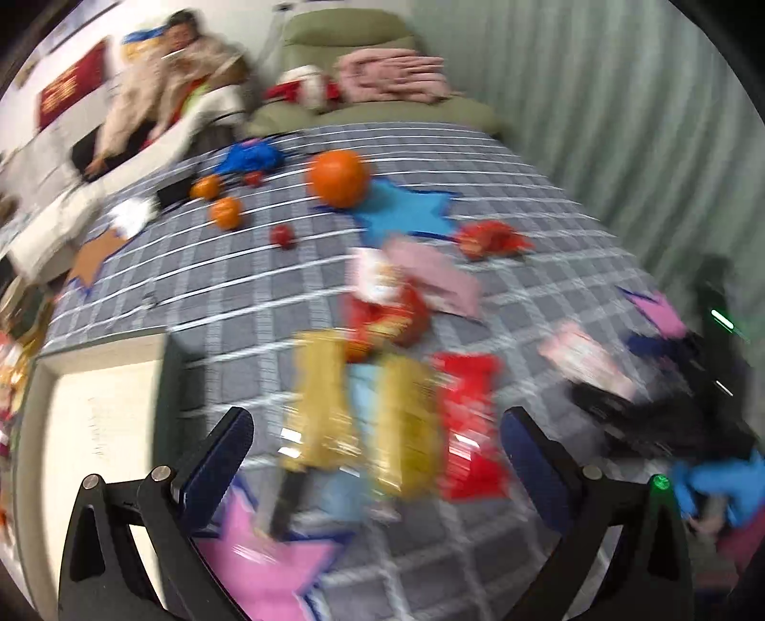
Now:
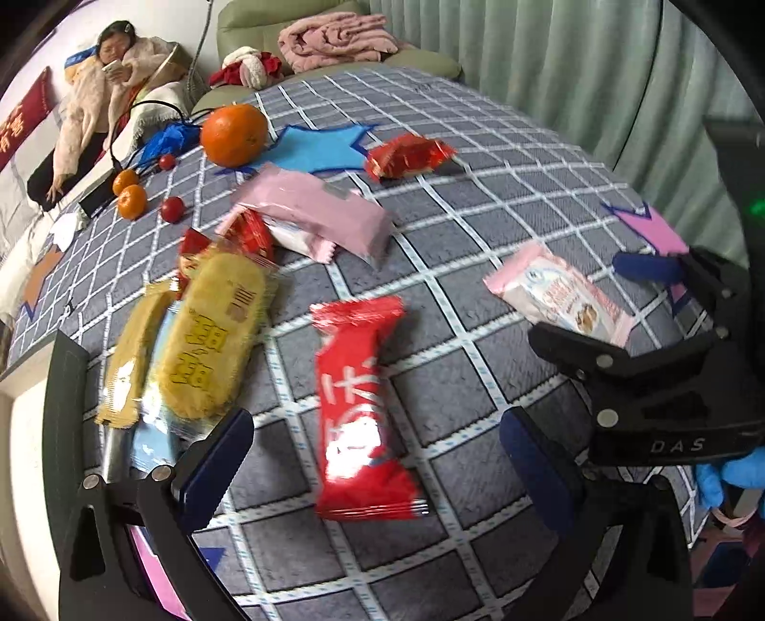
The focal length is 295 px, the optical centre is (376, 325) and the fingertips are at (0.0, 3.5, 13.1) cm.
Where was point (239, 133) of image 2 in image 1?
[353, 183]
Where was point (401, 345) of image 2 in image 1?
[493, 388]
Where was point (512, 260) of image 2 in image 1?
[561, 336]
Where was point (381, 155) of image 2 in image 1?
[478, 236]
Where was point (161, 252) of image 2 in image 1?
[272, 275]
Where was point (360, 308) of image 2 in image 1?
[472, 362]
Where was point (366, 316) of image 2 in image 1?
[476, 368]
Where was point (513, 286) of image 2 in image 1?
[561, 355]
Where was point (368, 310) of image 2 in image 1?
[477, 363]
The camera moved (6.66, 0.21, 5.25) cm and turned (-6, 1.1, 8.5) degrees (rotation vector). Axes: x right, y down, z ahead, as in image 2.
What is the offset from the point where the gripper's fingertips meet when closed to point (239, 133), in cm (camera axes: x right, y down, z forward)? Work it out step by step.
Match in image 1: (353, 183)
Lens distortion: too large to triangulate
Depth by eye ≈ 18.7 cm
Right of the camera ≈ -11.4 cm
Down from the camera ≈ -15.9 cm
Offset = (right, down, depth) - fingertips = (-11.4, -15.9, 18.7) - (0.0, 3.5, 13.1) = (-11.4, -19.4, 5.6) cm
Would the fingertips close on that exact spot? no
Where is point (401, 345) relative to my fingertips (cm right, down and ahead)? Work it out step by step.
Match in image 1: (493, 388)
Lens distortion: too large to triangulate
Depth by eye ≈ 13.1 cm
Right of the camera = (x - centre x) × depth / focal length = (401 - 376) × 13.1 / 295 = 1.1 cm
Down from the camera = (y - centre y) × depth / focal length = (345 - 325) × 13.1 / 295 = 0.9 cm
Offset = (right, down, depth) - fingertips = (1.1, 0.9, 13.1) - (0.0, 3.5, 13.1) = (1.1, -2.6, 0.0) cm
Would the fingertips close on that exact spot? no
